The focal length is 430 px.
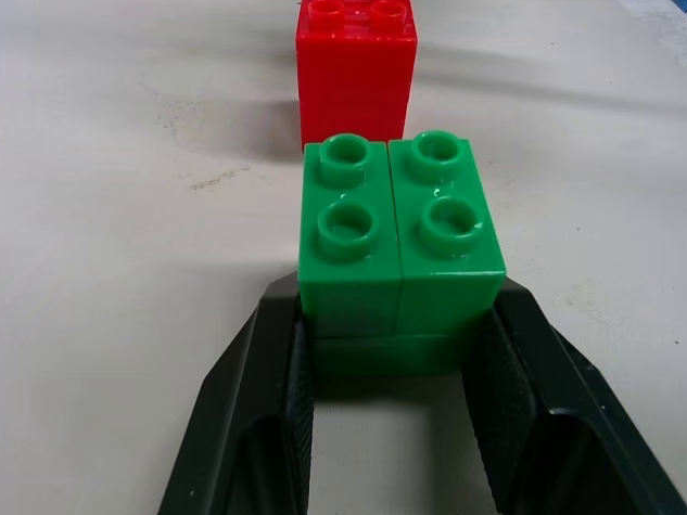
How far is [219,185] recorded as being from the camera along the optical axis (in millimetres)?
140

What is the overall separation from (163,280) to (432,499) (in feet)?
0.279

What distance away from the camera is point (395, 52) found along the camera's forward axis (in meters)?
0.116

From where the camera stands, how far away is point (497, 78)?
0.182 meters

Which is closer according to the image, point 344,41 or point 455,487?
point 455,487

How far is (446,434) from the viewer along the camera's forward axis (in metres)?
0.085

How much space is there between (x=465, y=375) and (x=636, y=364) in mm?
44

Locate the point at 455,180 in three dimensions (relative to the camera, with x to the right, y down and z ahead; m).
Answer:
(0.021, -0.015, 0.081)

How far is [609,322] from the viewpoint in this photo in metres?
0.108

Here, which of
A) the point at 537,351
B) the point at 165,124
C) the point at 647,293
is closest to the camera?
the point at 537,351

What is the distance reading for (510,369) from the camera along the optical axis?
65 millimetres

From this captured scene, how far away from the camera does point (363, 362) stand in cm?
9.1

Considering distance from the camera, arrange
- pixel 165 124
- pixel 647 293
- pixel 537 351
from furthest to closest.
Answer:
pixel 165 124
pixel 647 293
pixel 537 351

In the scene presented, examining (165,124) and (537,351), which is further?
(165,124)

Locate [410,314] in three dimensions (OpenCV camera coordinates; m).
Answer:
(0.012, 0.010, 0.075)

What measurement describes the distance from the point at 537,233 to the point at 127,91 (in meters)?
0.163

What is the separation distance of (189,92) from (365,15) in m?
0.083

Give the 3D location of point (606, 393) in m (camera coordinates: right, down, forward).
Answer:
(0.038, 0.020, 0.061)

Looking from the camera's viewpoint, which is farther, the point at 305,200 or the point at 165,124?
the point at 165,124

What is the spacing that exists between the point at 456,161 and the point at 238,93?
118mm

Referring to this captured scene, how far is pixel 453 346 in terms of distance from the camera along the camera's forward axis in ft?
0.278

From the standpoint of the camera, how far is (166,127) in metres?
0.159

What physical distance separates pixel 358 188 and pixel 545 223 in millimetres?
76
